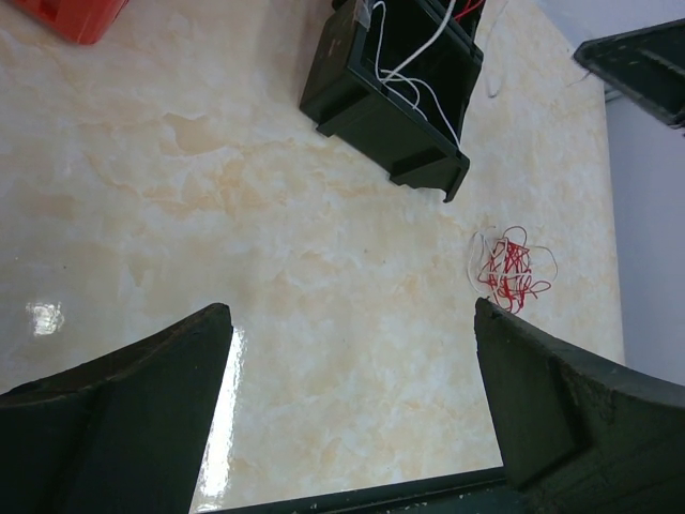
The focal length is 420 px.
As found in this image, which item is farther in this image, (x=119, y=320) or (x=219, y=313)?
(x=119, y=320)

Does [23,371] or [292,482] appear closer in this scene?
[23,371]

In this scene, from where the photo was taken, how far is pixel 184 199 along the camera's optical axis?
0.28 metres

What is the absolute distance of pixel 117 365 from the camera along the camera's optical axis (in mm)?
88

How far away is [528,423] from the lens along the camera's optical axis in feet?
0.33

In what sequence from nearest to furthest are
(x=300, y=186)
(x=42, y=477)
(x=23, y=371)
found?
(x=42, y=477), (x=23, y=371), (x=300, y=186)

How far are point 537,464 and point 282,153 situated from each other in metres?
0.28

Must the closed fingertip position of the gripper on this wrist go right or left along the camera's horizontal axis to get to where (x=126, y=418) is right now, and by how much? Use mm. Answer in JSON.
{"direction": "left", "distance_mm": 44}

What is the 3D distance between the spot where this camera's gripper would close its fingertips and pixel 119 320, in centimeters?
16.6

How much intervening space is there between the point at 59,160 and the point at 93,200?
28mm

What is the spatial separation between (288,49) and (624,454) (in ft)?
1.19

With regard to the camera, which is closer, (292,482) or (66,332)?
(66,332)

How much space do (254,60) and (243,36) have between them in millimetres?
19

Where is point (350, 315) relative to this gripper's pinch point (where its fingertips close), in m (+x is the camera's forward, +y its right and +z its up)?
(0.204, 0.001, -0.029)

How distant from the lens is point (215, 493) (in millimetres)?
265

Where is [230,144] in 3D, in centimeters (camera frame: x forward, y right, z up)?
(30.4, -8.5, 8.3)

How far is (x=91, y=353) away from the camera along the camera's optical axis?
0.762ft

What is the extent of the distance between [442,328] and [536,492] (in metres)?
0.33

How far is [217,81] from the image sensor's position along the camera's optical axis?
30.4cm

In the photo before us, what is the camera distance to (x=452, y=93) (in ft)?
1.41

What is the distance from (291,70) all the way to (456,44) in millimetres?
152

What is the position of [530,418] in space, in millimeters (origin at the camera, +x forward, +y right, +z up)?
(100, 44, -39)

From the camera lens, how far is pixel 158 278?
26.0 centimetres

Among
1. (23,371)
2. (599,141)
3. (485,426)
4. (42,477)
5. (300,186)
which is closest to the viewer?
(42,477)

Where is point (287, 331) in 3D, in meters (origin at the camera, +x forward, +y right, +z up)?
(0.313, -0.045, -0.055)

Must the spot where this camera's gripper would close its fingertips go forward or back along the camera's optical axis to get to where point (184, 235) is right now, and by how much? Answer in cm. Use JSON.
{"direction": "forward", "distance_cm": 12.5}

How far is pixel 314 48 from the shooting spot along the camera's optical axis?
0.37 metres
